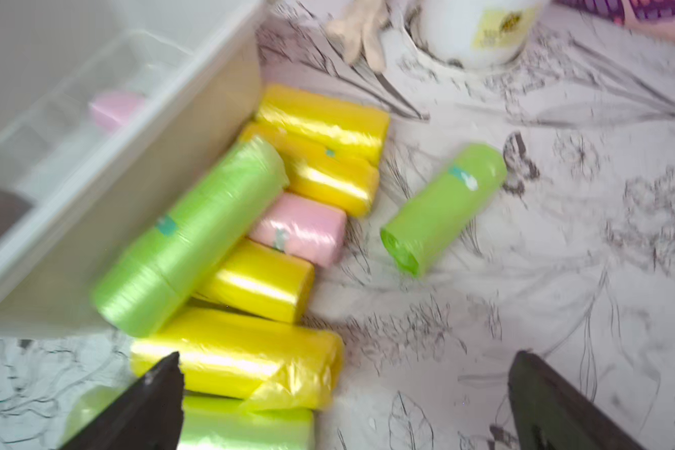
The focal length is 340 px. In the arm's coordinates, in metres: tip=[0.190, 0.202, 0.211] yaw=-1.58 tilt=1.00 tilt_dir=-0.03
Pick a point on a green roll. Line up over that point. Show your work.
Green roll: at (432, 219)
Going straight down, the gripper lands at: (341, 393)
Error right in the picture ≈ 0.075 m
Error up in the picture ≈ 0.119 m
Picture right, in the arm's axes = (cos(yaw), sin(yaw)) = (cos(-1.58), sin(-1.58)) = (-0.009, -1.000)
Picture up, in the arm's axes = (-sin(yaw), cos(yaw)) = (1.000, -0.009)
Move = error right * picture right + error up * picture up = 0.075 * (-0.009, -1.000) + 0.119 * (1.000, -0.009) = (0.118, -0.076) m
Goal = tip + move = (0.190, 0.202) + (0.118, -0.076) = (0.308, 0.126) m
Distance to move = sqrt(0.118^2 + (-0.076)^2) = 0.140 m
Lined up before the move (within 0.02 m)? 0.140 >= 0.02, so no
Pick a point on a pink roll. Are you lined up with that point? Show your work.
Pink roll: at (303, 226)
Going straight down, the gripper lands at: (341, 393)
Error right in the picture ≈ -0.034 m
Error up in the picture ≈ 0.111 m
Picture right, in the arm's axes = (cos(yaw), sin(yaw)) = (cos(-1.58), sin(-1.58)) = (-0.009, -1.000)
Picture up, in the arm's axes = (-sin(yaw), cos(yaw)) = (1.000, -0.009)
Move = error right * picture right + error up * picture up = -0.034 * (-0.009, -1.000) + 0.111 * (1.000, -0.009) = (0.111, 0.033) m
Goal = tip + move = (0.190, 0.202) + (0.111, 0.033) = (0.301, 0.235) m
Distance to move = sqrt(0.111^2 + 0.033^2) = 0.116 m
Lined up (within 0.02 m)? 0.116 >= 0.02, so no
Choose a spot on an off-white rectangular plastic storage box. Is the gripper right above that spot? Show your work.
Off-white rectangular plastic storage box: at (90, 10)
Going straight down, the gripper lands at: (341, 393)
Error right in the picture ≈ -0.250 m
Error up in the picture ≈ 0.296 m
Picture right, in the arm's axes = (cos(yaw), sin(yaw)) = (cos(-1.58), sin(-1.58)) = (-0.009, -1.000)
Picture up, in the arm's axes = (-sin(yaw), cos(yaw)) = (1.000, -0.009)
Move = error right * picture right + error up * picture up = -0.250 * (-0.009, -1.000) + 0.296 * (1.000, -0.009) = (0.298, 0.247) m
Goal = tip + move = (0.190, 0.202) + (0.298, 0.247) = (0.488, 0.449) m
Distance to move = sqrt(0.298^2 + 0.247^2) = 0.387 m
Lined up (within 0.02 m)? 0.387 >= 0.02, so no
